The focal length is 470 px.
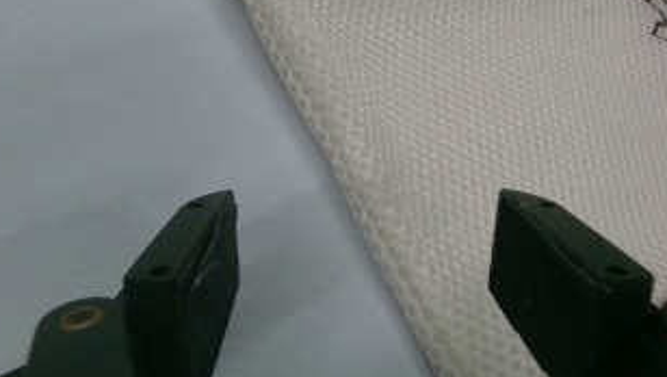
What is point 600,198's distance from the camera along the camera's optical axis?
0.613 feet

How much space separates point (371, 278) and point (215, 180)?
2.25 inches

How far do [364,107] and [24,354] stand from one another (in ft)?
0.42

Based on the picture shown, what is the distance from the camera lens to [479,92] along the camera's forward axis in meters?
0.19

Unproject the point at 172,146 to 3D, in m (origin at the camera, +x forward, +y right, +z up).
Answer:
(0.146, -0.050, 0.013)

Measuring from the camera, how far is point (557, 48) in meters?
0.21

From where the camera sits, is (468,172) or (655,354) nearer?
(655,354)

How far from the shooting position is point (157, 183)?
0.14 meters

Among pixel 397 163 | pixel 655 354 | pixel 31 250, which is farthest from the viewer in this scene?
pixel 397 163

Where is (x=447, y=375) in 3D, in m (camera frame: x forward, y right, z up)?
(0.135, 0.033, -0.054)

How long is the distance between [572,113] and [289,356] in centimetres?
15.4

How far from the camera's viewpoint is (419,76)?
0.18 m

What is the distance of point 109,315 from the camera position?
64mm

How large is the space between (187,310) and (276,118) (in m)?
0.10

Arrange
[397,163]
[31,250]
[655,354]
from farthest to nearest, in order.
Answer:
[397,163], [31,250], [655,354]

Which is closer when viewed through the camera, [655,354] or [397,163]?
[655,354]

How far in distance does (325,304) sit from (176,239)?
7.0cm

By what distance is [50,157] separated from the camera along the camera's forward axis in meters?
0.13

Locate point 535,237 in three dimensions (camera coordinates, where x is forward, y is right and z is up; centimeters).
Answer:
(8.3, 3.5, -0.9)

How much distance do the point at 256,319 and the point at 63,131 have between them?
0.264 feet

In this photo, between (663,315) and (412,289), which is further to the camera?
(412,289)

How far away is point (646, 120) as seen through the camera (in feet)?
0.69

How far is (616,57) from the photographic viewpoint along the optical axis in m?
0.22
